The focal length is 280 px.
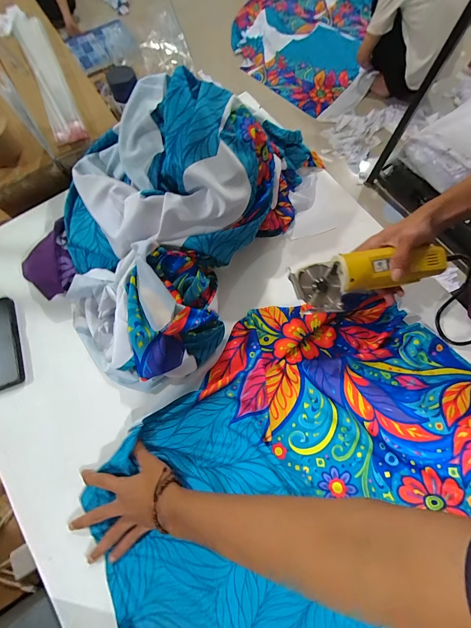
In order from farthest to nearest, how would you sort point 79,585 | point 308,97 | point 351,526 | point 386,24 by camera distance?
point 308,97 → point 386,24 → point 79,585 → point 351,526

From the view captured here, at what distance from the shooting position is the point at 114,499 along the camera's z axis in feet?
1.357

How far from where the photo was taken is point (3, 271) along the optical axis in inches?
21.74

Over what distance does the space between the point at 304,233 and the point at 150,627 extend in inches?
26.04

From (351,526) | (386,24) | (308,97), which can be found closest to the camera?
(351,526)

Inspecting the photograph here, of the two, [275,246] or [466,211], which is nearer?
[466,211]

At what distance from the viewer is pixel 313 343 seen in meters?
0.496

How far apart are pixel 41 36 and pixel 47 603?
121.9cm

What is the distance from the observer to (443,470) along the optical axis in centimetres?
43.5

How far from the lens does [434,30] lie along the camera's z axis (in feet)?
4.468

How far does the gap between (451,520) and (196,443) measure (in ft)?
1.123

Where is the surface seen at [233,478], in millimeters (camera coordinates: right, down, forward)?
(-3, 256, 438)

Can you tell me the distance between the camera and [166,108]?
1.311 feet

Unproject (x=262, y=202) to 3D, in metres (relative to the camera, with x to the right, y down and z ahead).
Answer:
(0.045, -0.187, 0.469)

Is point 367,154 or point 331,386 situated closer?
point 331,386

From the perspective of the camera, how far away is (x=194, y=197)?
0.427 metres

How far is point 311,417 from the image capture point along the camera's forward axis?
46.2cm

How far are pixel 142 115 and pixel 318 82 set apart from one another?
5.856ft

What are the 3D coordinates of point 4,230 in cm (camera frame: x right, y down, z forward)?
(-47.8, -17.2, 58.1)

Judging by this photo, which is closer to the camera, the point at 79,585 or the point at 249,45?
the point at 79,585

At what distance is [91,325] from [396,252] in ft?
1.663

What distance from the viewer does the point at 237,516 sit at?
0.957 ft

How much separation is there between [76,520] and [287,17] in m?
2.643
